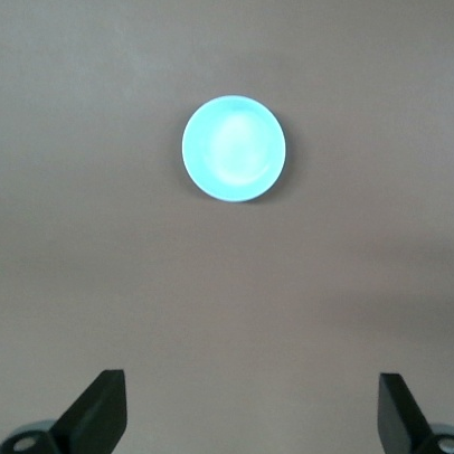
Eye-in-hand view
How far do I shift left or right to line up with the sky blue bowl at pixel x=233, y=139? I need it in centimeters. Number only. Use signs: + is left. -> +4.9
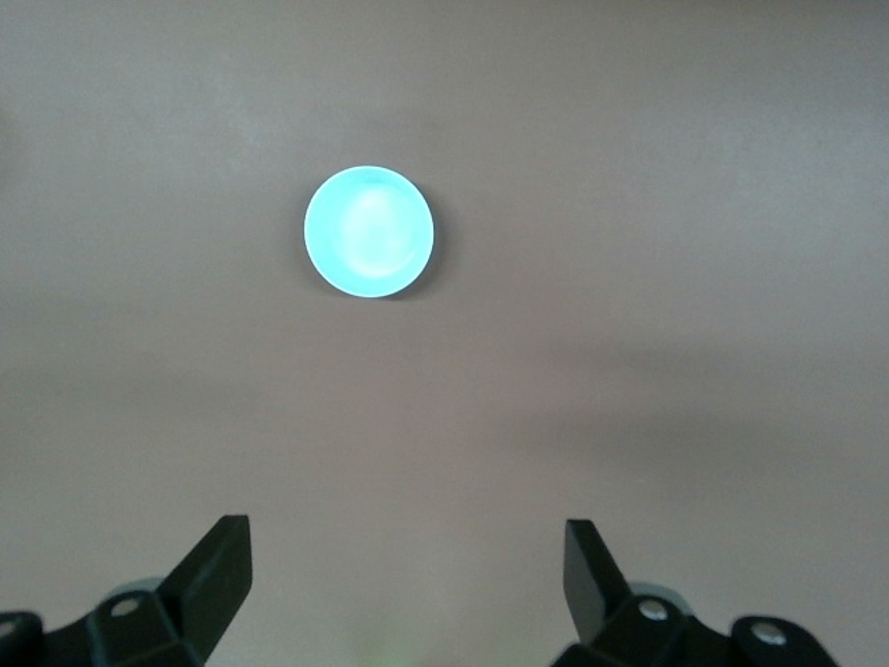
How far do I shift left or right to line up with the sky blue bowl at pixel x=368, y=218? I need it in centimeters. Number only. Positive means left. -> +6.4
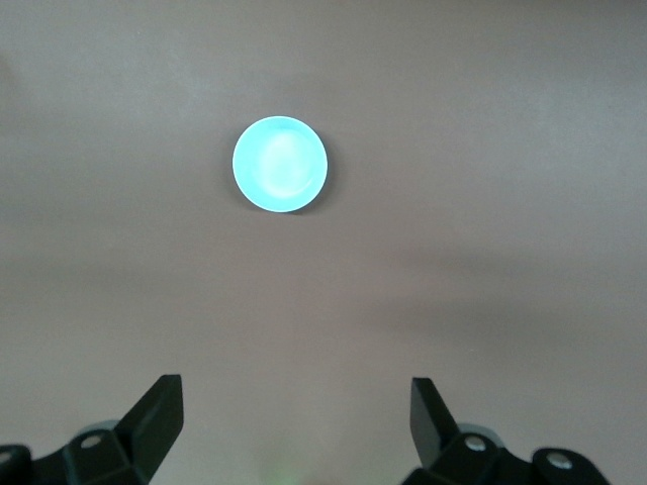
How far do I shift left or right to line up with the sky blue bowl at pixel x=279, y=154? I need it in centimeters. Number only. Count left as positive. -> +4.9
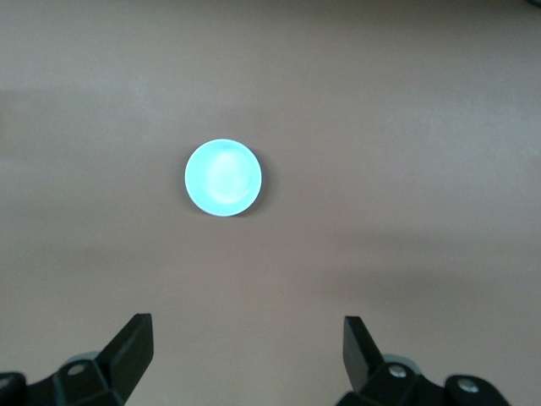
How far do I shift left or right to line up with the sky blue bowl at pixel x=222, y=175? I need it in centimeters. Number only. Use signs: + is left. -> +6.9
